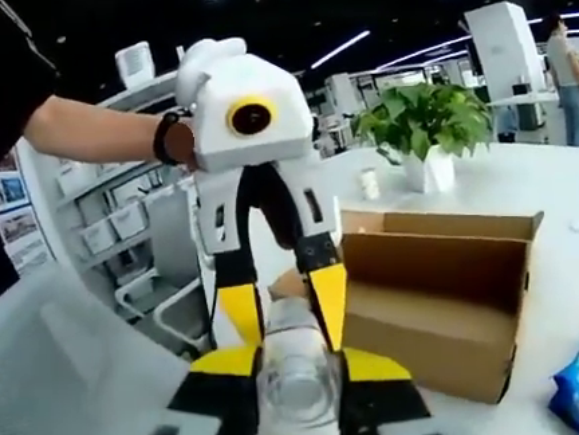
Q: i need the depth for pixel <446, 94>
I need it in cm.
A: 57.3 centimetres
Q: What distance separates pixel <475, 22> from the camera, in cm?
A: 350.4 centimetres
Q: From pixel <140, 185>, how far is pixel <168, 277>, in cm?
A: 269.4 centimetres
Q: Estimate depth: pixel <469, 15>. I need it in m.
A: 3.519 metres
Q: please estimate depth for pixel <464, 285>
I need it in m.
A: 0.308 metres
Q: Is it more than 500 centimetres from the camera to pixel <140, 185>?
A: No
